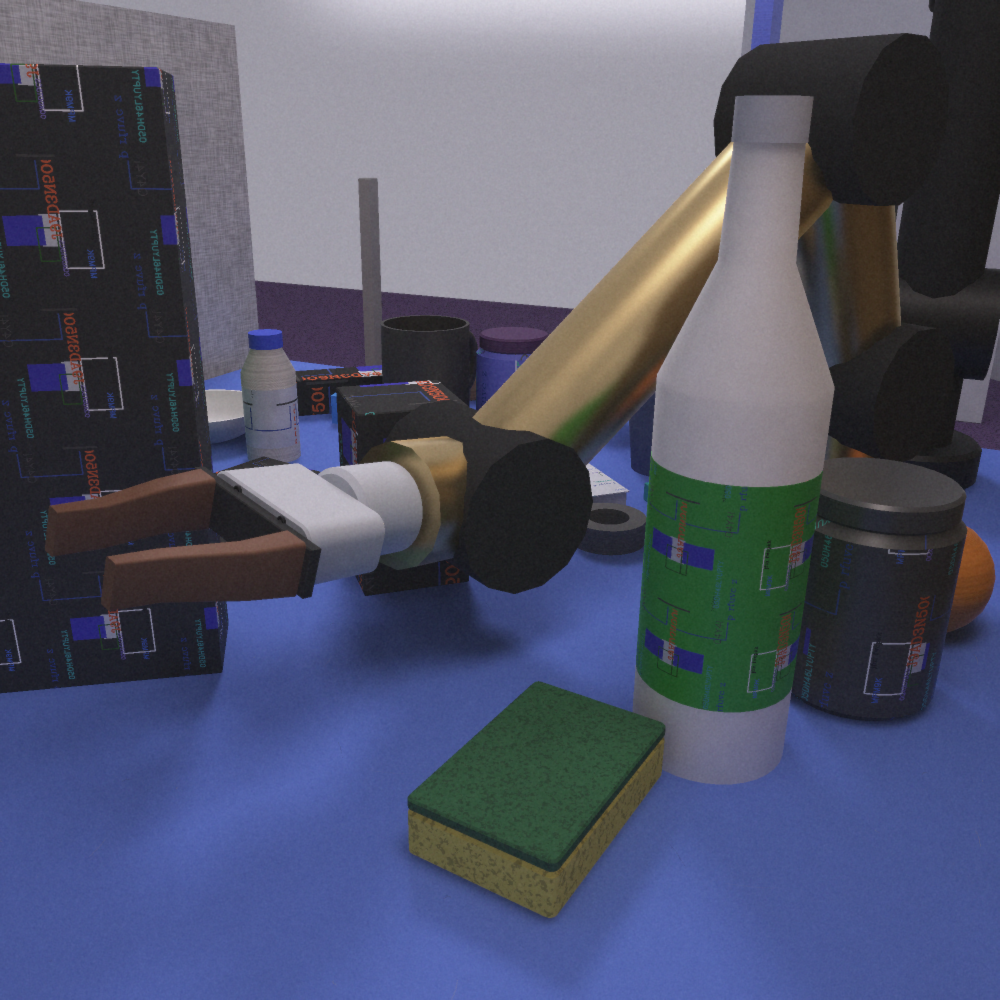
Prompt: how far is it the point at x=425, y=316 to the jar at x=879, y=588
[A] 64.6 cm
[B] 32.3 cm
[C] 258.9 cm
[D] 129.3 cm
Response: A

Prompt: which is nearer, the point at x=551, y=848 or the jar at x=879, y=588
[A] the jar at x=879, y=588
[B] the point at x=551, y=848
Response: B

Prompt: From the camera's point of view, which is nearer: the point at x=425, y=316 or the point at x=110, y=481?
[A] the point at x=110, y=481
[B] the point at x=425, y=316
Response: A

